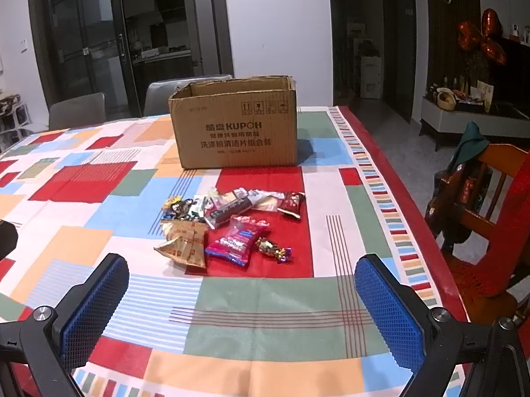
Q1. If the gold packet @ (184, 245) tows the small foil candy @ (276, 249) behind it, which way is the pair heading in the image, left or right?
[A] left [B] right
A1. [A]

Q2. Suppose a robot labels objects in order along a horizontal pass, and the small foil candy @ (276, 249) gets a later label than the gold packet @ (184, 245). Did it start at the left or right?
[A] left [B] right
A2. [A]

